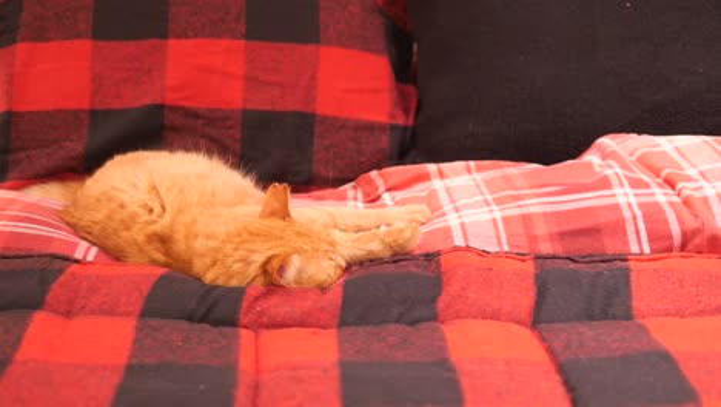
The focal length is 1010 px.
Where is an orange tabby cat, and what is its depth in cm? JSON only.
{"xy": [222, 222], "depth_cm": 110.0}
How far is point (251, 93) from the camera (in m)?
1.225
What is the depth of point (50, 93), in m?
1.207
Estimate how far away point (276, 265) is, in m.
0.993
